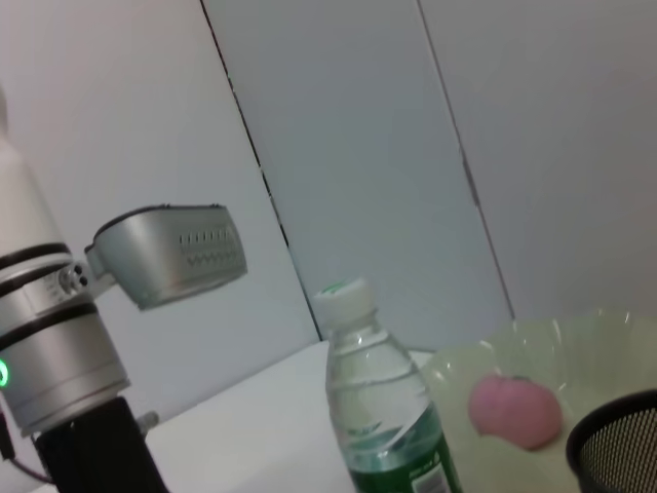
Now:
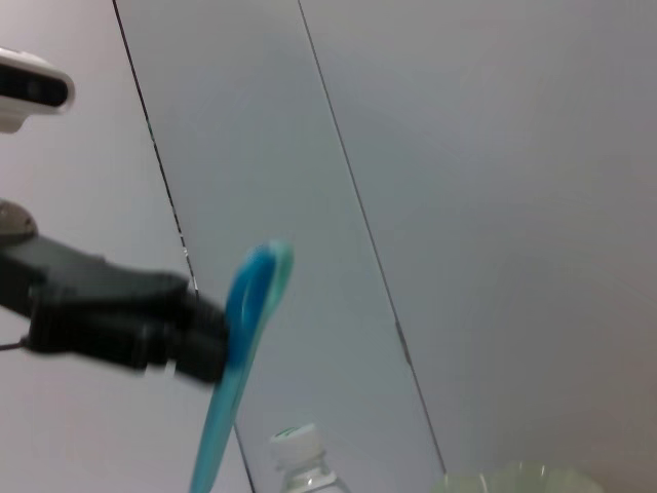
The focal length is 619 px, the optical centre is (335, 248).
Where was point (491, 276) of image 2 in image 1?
[579, 99]
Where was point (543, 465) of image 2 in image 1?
[627, 313]
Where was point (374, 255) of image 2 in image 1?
[437, 80]
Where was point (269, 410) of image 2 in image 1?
[329, 252]
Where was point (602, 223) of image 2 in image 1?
out of view
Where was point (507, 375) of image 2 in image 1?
[592, 214]
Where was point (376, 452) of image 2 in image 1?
[439, 295]
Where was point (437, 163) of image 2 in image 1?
out of view
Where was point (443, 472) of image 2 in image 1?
[512, 316]
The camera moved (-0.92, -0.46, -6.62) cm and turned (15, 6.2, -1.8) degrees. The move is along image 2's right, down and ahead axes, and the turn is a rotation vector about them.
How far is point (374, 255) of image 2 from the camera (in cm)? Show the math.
Same point in image 1: (437, 80)
Lens distortion: small
Without the rotation = (437, 80) rotated by (-15, -6.2, 1.8) degrees = (369, 249)
Shift in y = 249 - 255 = -6 px, too small to triangulate
Depth ≈ 67.5 cm
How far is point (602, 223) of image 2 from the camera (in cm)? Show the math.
Same point in image 1: out of view, so can't triangulate
Depth ≈ 48.5 cm
